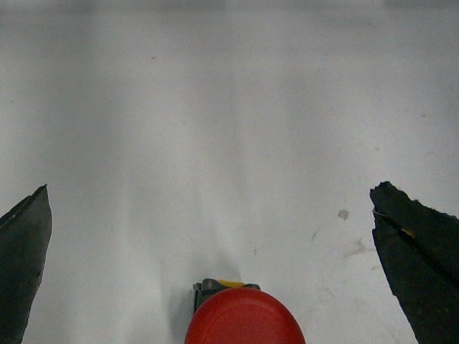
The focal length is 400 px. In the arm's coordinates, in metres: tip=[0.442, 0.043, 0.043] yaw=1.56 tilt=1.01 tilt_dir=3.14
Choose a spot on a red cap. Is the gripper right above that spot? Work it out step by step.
Red cap: pixel (245, 321)
Spot straight below the gripper: (198, 267)
Offset right in the picture ≈ 0.011 m
Offset up in the picture ≈ -0.025 m
Picture right, in the arm's axes = (cos(yaw), sin(yaw)) = (cos(1.56), sin(1.56)) = (0.011, 1.000)
Picture up, in the arm's axes = (-sin(yaw), cos(yaw)) = (-1.000, 0.011)
Move = offset right × picture right + offset up × picture up = 0.011 × (0.011, 1.000) + (-0.025) × (-1.000, 0.011) = (0.025, 0.011) m
New position = tip + move = (0.442, 0.043) + (0.025, 0.011) = (0.467, 0.054) m
Distance to move = √(0.025² + 0.011²) = 0.027 m
Lined up (within 0.02 m)? 0.027 ≥ 0.02, so no
